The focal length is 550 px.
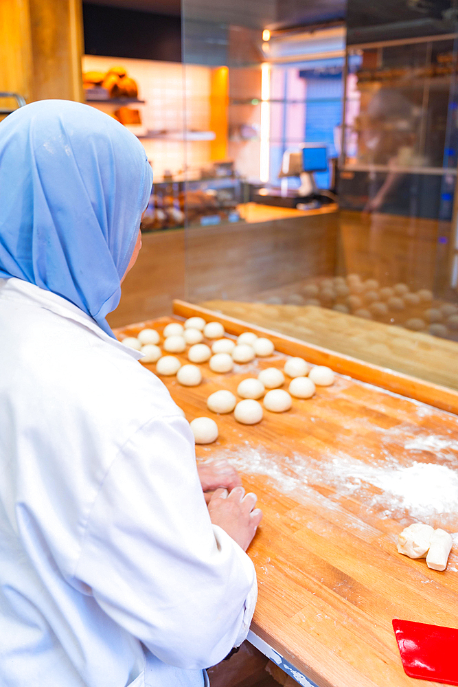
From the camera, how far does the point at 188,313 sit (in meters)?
2.49

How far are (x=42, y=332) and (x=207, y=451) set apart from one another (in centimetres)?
75

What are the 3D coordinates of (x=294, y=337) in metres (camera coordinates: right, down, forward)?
(0.26, -0.02, 2.16)

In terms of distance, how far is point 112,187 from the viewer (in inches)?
31.6

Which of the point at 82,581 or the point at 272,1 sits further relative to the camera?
the point at 272,1

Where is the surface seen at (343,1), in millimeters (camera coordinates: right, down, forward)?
(482, -1435, 2316)

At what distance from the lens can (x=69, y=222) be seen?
0.78m

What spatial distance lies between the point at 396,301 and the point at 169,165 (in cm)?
271

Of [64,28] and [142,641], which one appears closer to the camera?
[142,641]

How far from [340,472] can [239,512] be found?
35 cm

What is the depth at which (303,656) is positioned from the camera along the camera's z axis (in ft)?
2.65

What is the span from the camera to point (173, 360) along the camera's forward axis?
6.15ft

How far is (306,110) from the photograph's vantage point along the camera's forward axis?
2.51 m

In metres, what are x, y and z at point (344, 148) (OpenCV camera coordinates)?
(0.55, -0.93, 2.63)

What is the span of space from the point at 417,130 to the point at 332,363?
4.04 ft

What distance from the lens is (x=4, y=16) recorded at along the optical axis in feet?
10.7

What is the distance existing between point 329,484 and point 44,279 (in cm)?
77

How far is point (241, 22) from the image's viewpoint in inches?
95.9

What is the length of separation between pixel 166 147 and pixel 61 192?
386 centimetres

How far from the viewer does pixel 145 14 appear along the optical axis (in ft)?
15.1

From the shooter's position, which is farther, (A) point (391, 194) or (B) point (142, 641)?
(A) point (391, 194)

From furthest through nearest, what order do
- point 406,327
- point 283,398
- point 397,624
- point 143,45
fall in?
1. point 143,45
2. point 406,327
3. point 283,398
4. point 397,624

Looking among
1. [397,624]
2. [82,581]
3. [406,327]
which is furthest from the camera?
[406,327]
